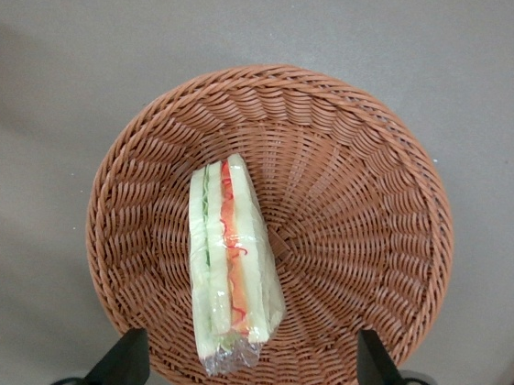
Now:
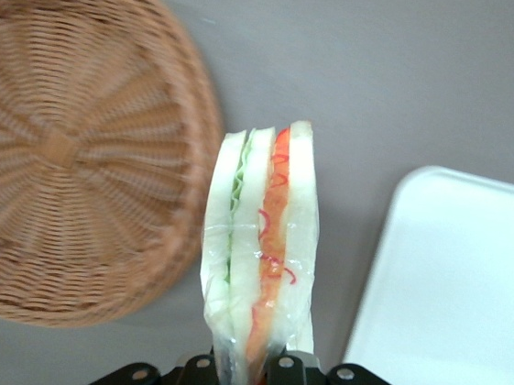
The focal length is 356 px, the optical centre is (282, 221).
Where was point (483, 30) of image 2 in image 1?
out of view
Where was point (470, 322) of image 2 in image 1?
out of view
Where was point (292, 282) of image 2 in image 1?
moved
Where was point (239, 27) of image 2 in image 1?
[461, 171]
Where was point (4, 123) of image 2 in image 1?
hidden
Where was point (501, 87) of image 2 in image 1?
out of view
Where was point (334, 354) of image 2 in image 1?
out of view
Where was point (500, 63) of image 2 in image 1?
out of view
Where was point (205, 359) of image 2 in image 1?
on the gripper
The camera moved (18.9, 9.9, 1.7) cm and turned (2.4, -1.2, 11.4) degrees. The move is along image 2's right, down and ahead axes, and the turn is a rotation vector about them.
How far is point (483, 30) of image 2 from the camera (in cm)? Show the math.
Match in image 1: out of view, so can't triangulate
Estimated depth ≈ 29.1 cm
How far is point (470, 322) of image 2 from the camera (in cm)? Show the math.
Match in image 1: out of view, so can't triangulate
Estimated depth ≈ 34.4 cm
